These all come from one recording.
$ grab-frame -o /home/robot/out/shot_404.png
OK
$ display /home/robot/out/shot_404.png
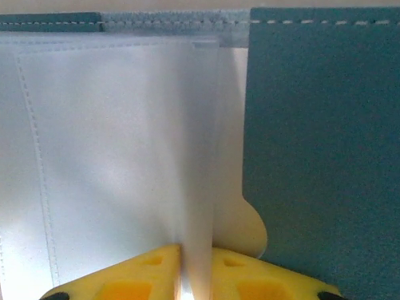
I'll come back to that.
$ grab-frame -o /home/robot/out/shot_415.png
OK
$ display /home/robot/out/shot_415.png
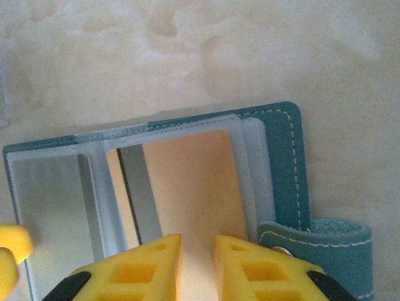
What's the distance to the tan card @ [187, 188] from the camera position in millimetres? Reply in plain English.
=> Around 93 mm.
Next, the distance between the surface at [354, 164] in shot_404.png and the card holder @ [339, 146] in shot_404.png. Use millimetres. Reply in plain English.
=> Estimated: 5 mm.
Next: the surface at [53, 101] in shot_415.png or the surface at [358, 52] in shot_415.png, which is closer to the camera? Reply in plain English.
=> The nearer one is the surface at [358, 52] in shot_415.png.
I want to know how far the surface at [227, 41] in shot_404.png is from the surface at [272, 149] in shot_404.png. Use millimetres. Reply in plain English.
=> Straight line: 26 mm.
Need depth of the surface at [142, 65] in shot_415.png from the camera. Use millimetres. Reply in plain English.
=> The surface at [142, 65] in shot_415.png sits about 104 mm away.
